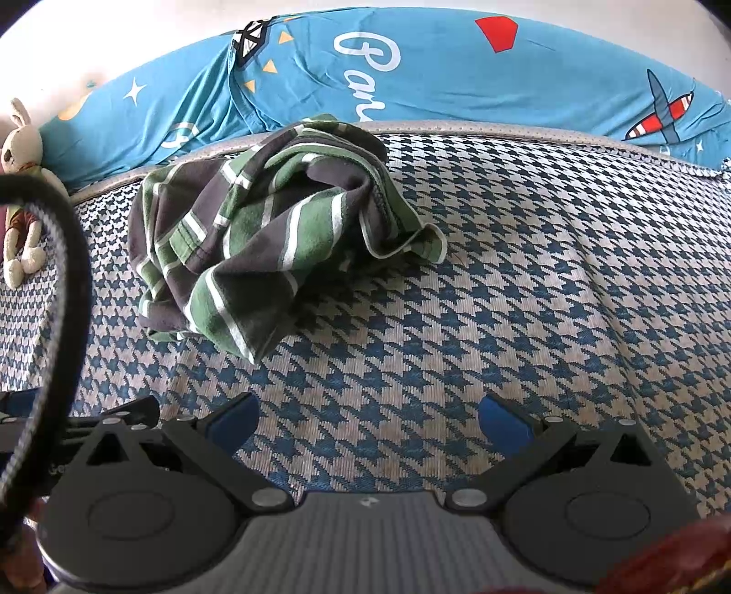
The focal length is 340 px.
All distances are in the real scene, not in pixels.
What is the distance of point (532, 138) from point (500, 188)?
147 mm

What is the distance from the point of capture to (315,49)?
32.7cm

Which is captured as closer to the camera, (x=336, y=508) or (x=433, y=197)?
(x=336, y=508)

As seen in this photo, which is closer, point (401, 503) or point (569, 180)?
point (401, 503)

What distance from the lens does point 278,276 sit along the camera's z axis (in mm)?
205

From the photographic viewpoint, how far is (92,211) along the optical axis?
37.5 cm

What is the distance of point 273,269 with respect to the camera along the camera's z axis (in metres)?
0.202

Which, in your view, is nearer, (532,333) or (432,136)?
(532,333)

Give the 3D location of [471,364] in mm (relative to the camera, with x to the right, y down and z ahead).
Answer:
(67, 32, 216)

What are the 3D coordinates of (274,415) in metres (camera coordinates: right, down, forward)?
(-0.059, 0.062, 0.205)

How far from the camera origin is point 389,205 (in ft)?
0.693

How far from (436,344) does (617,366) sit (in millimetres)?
142

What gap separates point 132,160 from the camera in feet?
1.304

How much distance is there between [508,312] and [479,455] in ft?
0.346

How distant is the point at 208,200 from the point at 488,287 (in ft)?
0.729

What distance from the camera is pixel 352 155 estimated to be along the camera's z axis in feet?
0.668

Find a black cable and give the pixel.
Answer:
[68, 283]

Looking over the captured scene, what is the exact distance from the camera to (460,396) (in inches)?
8.08
